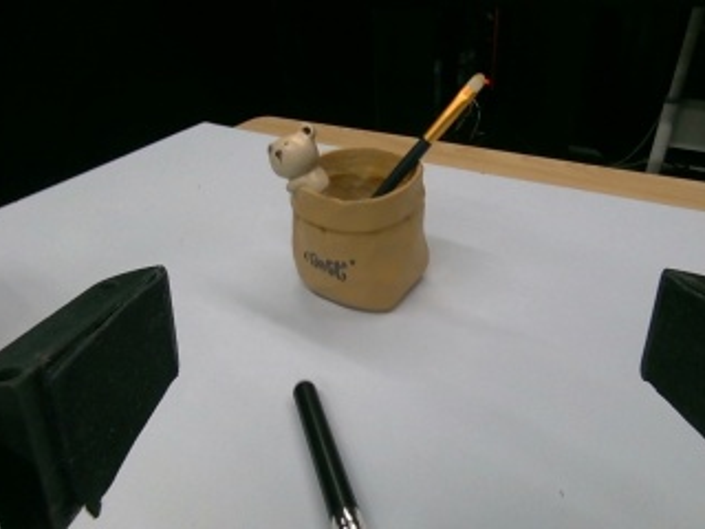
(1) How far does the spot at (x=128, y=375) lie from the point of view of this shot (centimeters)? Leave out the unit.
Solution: 6.8
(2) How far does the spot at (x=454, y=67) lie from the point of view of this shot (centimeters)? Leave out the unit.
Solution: 183.1
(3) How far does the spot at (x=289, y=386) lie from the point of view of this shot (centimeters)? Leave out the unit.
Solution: 24.8
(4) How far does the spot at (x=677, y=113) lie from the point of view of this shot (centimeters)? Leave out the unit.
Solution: 136.7
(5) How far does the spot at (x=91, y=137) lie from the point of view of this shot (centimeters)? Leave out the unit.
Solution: 114.6
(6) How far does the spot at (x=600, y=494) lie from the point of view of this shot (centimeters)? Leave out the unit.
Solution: 18.2
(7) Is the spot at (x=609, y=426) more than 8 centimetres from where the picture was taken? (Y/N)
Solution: Y
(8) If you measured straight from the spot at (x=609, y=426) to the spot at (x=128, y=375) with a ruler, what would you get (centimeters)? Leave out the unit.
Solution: 20.7
